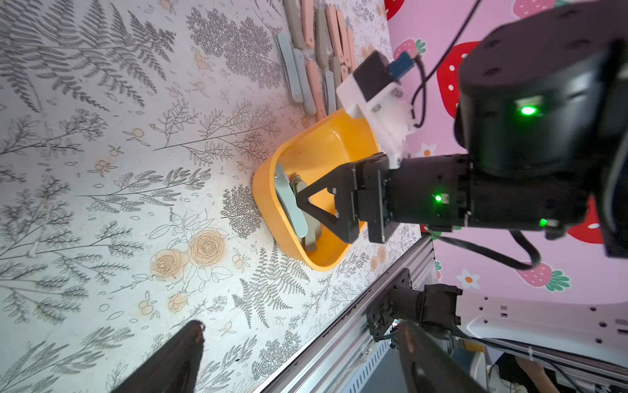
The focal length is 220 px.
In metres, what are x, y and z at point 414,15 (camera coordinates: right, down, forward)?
(0.303, -0.493, 0.614)

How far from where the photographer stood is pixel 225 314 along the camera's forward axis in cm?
25.8

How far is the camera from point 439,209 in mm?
171

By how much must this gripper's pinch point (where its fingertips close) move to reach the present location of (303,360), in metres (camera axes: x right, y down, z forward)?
(-0.004, 0.171, 0.236)

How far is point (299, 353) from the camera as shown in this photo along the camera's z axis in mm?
329

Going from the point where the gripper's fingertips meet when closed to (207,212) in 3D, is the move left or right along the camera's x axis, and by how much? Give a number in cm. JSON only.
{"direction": "left", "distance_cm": 11.3}

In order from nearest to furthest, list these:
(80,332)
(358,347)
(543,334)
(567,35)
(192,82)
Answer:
(567,35) → (80,332) → (192,82) → (543,334) → (358,347)

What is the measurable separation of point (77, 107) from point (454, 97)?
29.20 inches

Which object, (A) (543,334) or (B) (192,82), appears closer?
(B) (192,82)

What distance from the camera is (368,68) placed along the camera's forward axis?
180 millimetres

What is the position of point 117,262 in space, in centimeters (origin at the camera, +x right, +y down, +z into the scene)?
(-17.0, 4.9, 19.8)

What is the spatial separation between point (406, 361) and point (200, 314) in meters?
0.23

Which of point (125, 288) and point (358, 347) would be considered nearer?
point (125, 288)

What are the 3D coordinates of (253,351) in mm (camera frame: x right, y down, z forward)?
(-67, 175, 278)

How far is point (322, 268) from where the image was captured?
0.28m

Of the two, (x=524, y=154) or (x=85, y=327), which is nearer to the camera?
(x=524, y=154)

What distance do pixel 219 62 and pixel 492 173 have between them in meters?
0.30

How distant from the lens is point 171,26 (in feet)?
0.79

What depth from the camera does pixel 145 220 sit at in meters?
0.21

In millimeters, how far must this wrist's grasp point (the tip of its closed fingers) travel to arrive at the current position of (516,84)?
144

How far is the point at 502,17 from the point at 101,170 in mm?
786

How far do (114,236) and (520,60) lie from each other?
1.010 ft

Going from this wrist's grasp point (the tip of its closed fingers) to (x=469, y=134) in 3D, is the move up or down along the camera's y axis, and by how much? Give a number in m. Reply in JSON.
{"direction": "up", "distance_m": 0.091}

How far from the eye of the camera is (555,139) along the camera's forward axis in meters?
0.11

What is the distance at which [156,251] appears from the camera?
0.716 feet

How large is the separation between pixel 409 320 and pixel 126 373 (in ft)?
1.54

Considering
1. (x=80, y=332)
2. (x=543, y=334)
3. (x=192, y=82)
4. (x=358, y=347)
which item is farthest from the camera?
(x=358, y=347)
